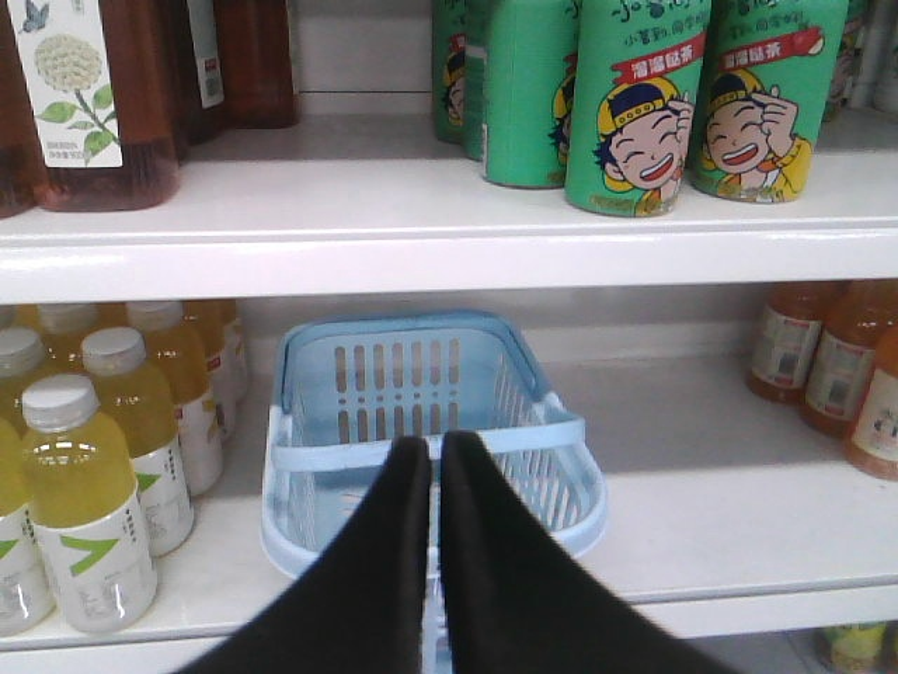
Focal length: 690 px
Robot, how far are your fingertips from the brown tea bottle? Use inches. 13.0 inches
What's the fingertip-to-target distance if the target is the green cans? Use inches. 11.7 inches
